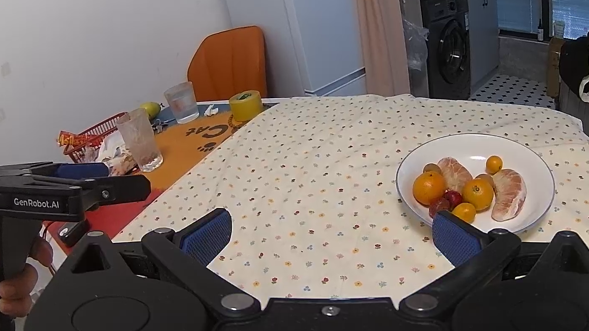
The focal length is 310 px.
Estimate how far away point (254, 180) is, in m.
0.51
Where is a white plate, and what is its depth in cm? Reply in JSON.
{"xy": [471, 150], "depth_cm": 42.9}
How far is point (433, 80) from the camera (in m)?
1.83
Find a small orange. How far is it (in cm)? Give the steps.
Position in the image: (429, 184)
Endpoints: (414, 196), (443, 177)
Span in pixels = sqrt((443 - 414)^2 + (196 - 177)^2) = 35 px
Physical span ≈ 4.3 cm
Depth = focal length * physical span / span in pixels = 310 * 4.3 / 35 = 38.1 cm
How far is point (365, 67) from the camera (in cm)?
143.2
